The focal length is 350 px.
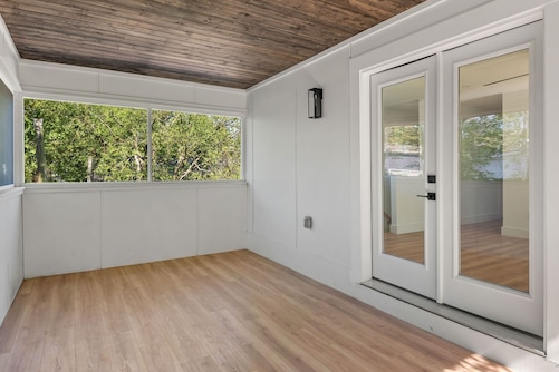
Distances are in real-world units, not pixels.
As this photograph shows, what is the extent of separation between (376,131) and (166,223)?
130 inches

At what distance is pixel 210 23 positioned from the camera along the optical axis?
3.12 meters

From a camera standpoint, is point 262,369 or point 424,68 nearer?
point 262,369

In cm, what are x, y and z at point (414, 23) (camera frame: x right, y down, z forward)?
(116, -139, 284)

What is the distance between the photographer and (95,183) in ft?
15.4

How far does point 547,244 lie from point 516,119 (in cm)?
87

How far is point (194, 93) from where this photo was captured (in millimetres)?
5276

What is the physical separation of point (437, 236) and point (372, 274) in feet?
3.04

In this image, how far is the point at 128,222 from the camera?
4.91 meters

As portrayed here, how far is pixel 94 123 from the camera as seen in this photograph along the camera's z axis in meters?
4.71

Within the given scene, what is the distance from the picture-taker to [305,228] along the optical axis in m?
4.38

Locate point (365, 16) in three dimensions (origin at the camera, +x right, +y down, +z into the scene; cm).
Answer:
(76, -151, 296)

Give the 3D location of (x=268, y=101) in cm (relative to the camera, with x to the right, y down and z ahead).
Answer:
(-16, -126, 510)

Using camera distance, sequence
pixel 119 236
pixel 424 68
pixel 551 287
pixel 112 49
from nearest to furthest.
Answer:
pixel 551 287 < pixel 424 68 < pixel 112 49 < pixel 119 236

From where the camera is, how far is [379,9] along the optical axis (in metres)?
2.83

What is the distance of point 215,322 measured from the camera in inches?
121

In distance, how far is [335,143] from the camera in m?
3.85

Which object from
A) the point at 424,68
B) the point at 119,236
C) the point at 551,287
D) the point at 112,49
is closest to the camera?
the point at 551,287

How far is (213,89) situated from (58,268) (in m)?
3.21

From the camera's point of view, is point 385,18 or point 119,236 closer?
point 385,18

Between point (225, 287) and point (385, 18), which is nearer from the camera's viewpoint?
point (385, 18)

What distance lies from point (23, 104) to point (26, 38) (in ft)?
3.57

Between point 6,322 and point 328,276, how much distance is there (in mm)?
2998
